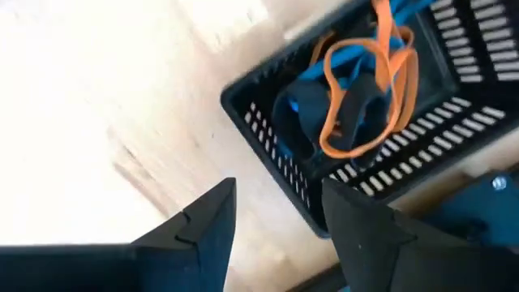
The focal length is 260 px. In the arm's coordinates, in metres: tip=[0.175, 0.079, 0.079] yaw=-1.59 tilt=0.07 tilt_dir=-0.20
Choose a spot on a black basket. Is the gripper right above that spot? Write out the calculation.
Black basket: pixel (276, 162)
Going straight down, the gripper lands at: (275, 154)
Error right in the picture ≈ 0.000 m
Error up in the picture ≈ -0.006 m
Picture right, in the arm's axes = (cos(yaw), sin(yaw)) = (cos(-1.59), sin(-1.59)) = (-0.019, -1.000)
Picture up, in the arm's axes = (-sin(yaw), cos(yaw)) = (1.000, -0.019)
Move = error right × picture right + error up × picture up = 0.000 × (-0.019, -1.000) + (-0.006) × (1.000, -0.019) = (-0.006, 0.000) m
New position = tip + move = (0.175, 0.079) + (-0.006, 0.000) = (0.169, 0.079) m
Length of the move = √((-0.006)² + 0.000²) = 0.006 m
Lined up (within 0.02 m)? 0.006 < 0.02, so yes
